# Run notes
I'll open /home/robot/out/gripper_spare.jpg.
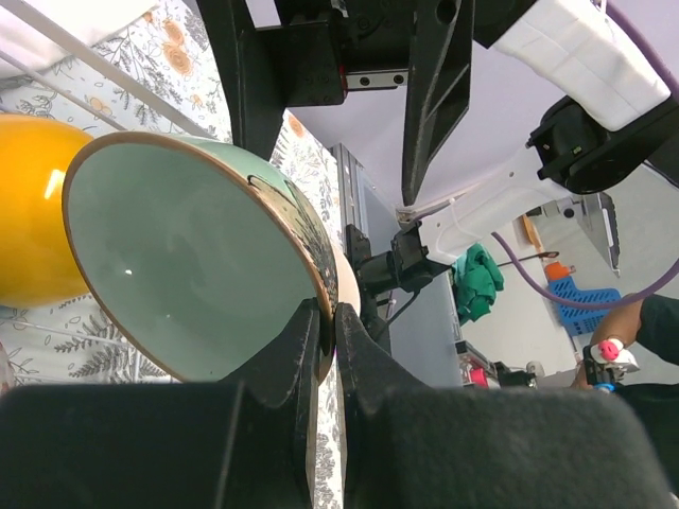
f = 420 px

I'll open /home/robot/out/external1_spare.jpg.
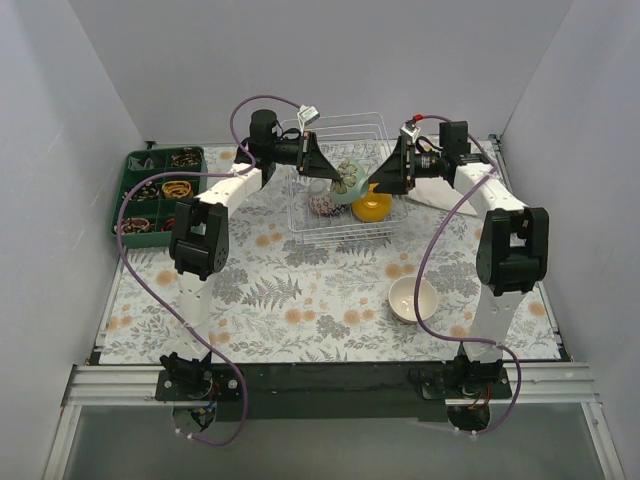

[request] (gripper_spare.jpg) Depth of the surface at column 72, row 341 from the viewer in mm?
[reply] 282 mm
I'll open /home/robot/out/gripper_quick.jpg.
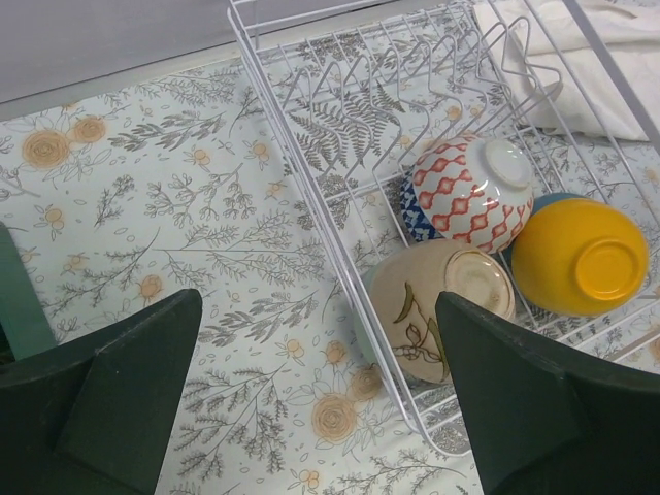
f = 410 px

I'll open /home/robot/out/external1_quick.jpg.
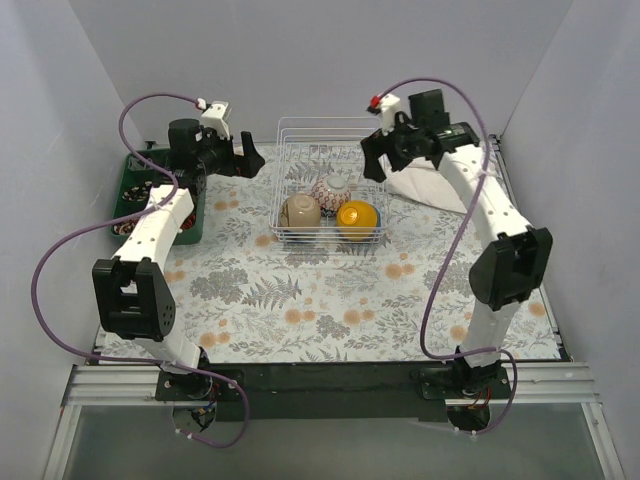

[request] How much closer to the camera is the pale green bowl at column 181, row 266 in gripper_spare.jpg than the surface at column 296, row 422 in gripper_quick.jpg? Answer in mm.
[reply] 165 mm
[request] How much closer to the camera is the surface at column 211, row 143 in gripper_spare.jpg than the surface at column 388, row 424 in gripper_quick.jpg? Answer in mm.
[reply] 227 mm
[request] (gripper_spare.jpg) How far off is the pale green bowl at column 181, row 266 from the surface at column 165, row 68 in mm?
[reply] 373 mm
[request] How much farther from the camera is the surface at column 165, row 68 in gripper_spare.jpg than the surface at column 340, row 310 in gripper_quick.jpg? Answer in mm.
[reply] 84 mm
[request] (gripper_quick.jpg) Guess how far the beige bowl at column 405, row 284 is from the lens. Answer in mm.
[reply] 298 mm
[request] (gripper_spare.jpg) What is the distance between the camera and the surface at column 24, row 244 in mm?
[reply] 200 mm
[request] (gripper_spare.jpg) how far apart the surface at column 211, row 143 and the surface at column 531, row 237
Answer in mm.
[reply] 2819 mm
